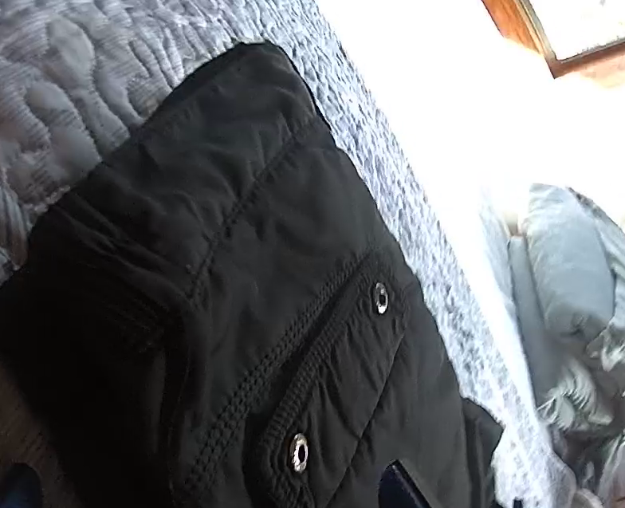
Is point (56, 403) nearer to the point the photo was taken from than point (527, 347)?
Yes
I'd like to know how much farther point (382, 197) is than point (54, 277) from where the camera is.
379 mm
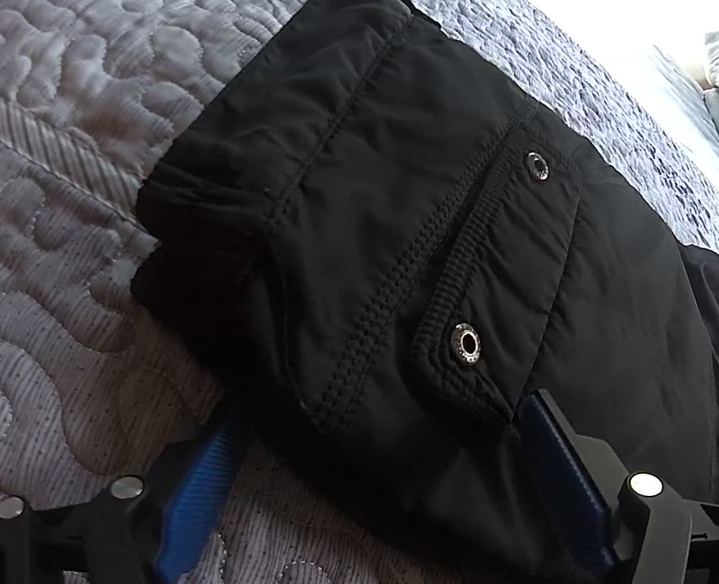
Is point (360, 418) nearer to the point the photo was taken from than point (563, 142)?
Yes
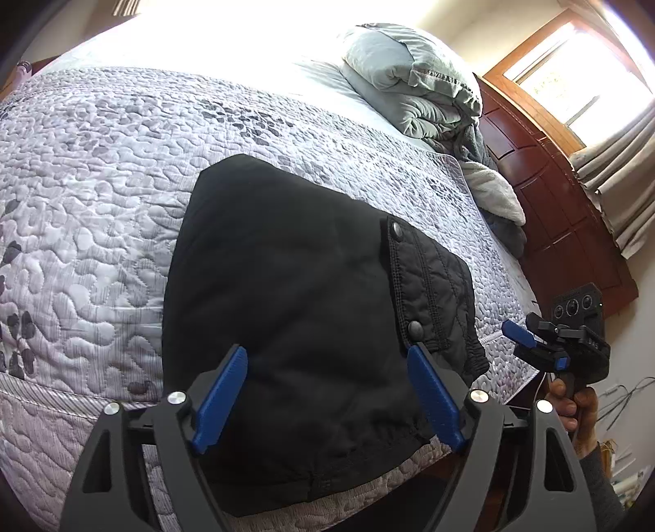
Is point (434, 113) nearer to the point the photo was taken from than point (168, 409)?
No
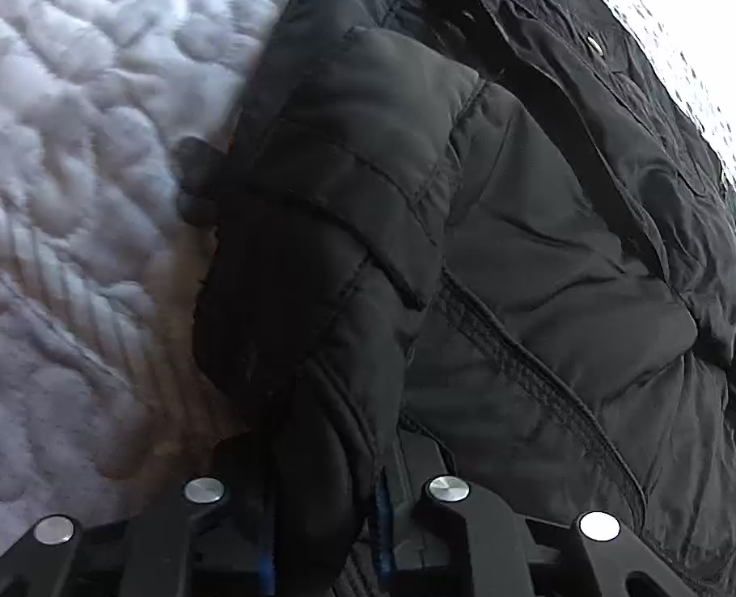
Is point (322, 145) nearer to the point the photo was taken from than point (166, 319)?
Yes
